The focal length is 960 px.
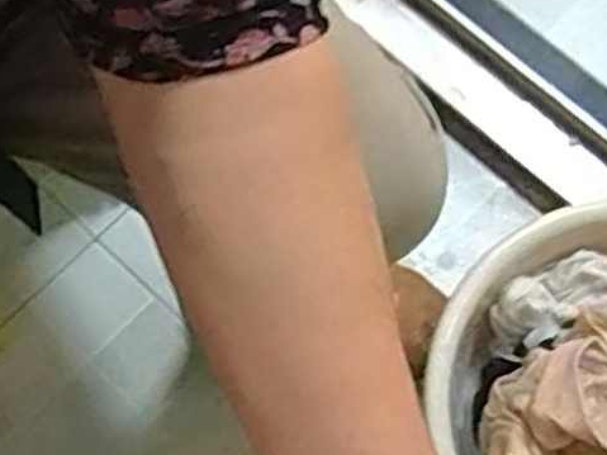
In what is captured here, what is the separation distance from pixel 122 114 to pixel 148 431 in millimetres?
499

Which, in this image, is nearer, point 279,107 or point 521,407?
point 279,107

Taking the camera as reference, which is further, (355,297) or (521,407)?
(521,407)

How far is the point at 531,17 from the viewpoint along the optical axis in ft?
2.932

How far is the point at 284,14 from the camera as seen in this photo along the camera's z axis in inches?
12.96

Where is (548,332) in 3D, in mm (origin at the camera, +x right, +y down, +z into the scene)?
(188, 81, 724)

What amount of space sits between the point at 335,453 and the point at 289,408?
0.073 feet

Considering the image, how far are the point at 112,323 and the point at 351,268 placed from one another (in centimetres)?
53.3

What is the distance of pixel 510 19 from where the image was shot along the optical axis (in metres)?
0.886

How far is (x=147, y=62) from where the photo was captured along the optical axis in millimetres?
329

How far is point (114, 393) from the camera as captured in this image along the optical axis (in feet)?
2.673

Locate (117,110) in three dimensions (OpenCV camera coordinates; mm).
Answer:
(-68, -43, 358)

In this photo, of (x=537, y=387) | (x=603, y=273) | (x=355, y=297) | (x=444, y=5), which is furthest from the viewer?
(x=444, y=5)

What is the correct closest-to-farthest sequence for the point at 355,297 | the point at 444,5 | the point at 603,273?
1. the point at 355,297
2. the point at 603,273
3. the point at 444,5

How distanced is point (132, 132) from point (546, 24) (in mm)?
629

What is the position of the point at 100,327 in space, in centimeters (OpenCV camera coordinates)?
(-17.3, 8.6, 82.9)

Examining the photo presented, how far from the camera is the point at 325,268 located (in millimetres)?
330

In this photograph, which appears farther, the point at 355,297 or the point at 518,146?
the point at 518,146

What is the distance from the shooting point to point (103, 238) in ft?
2.768

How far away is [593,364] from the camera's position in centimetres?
65.7

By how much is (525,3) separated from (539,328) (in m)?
0.338

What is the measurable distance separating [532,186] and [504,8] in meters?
0.182

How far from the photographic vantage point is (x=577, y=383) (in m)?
0.642
